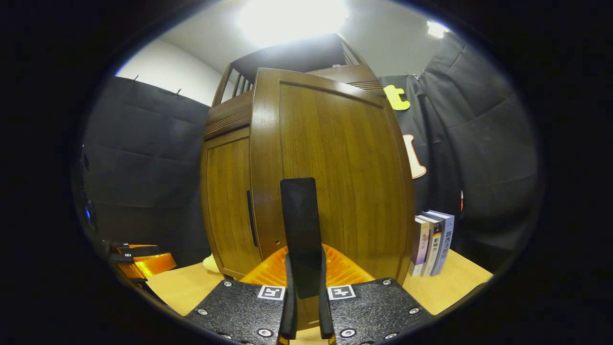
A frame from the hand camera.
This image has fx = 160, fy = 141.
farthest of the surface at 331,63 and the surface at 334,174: The surface at 331,63.
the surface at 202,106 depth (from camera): 1157mm.
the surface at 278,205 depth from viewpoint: 169mm.
